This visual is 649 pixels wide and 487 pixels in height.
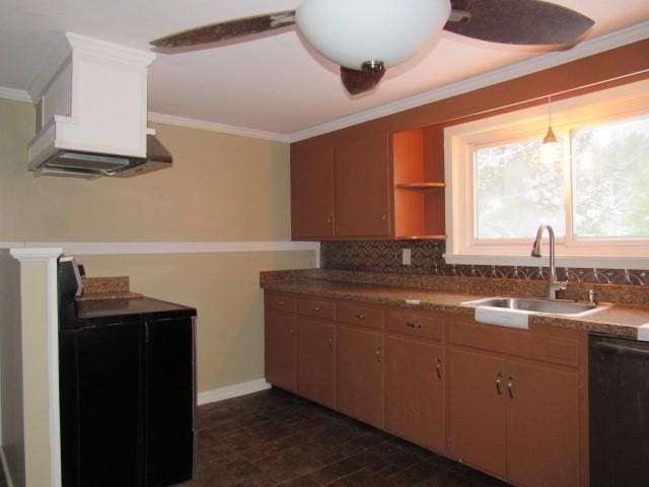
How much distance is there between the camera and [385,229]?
3.27m

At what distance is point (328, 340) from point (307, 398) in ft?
1.76

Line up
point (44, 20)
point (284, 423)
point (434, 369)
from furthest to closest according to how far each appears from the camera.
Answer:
point (284, 423)
point (434, 369)
point (44, 20)

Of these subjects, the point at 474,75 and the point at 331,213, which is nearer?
the point at 474,75

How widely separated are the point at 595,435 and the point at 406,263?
1804 millimetres

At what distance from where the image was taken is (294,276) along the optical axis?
409 centimetres

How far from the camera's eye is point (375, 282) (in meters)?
3.67

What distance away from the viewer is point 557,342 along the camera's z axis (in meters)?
2.04

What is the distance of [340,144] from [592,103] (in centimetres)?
176

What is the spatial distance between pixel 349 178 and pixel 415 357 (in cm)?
149

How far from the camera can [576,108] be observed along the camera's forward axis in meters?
2.49

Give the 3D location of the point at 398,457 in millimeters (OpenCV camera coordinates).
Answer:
(425, 1234, 2678)

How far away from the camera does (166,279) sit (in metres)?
3.43

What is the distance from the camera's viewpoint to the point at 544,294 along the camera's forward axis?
2.64m

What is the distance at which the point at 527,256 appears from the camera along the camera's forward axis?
2783 mm

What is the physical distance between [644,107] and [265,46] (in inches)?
76.1

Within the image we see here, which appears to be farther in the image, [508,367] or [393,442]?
[393,442]

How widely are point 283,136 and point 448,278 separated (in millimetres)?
1956

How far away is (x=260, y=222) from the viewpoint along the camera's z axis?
13.0ft

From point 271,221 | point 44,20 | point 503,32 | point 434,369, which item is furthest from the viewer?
point 271,221

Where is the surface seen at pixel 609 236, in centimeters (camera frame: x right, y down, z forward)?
(155, -4, 252)

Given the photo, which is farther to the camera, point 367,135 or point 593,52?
point 367,135

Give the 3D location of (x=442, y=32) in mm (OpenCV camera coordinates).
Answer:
(547, -975, 2145)
